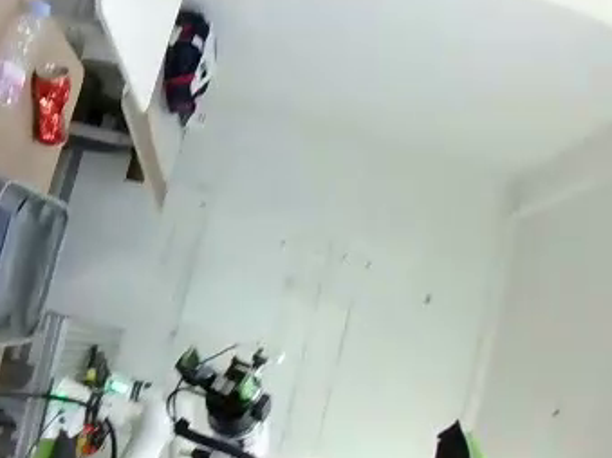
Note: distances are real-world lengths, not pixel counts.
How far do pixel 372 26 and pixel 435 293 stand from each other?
1.796m

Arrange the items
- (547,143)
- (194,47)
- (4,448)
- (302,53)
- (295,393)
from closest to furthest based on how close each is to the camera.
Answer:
(4,448) → (194,47) → (302,53) → (547,143) → (295,393)

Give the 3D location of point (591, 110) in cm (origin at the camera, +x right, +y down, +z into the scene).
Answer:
(134.6, -56.2, 286.3)

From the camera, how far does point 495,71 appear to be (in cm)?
277.8

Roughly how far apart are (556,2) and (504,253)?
2035 mm

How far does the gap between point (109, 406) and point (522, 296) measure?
2.431 meters

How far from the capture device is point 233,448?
98.2 centimetres

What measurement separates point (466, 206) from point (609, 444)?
197.6 centimetres

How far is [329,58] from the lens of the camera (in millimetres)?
3076

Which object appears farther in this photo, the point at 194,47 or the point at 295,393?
the point at 295,393

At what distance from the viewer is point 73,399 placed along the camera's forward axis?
1859 mm

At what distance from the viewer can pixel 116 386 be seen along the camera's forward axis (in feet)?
7.879

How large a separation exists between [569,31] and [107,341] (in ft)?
7.557

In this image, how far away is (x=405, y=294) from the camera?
387.0 cm

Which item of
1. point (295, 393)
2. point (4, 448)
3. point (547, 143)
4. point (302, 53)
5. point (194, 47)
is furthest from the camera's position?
point (295, 393)

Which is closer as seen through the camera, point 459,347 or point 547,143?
point 547,143

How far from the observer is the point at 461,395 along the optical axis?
3.801 m

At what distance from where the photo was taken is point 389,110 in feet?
11.483

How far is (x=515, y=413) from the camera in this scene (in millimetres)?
3205

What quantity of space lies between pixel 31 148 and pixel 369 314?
119.57 inches

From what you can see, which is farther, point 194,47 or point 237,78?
point 237,78

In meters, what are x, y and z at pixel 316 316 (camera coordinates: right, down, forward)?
(0.068, 0.507, 3.808)

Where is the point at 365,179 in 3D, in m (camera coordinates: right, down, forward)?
(0.364, -0.301, 3.962)
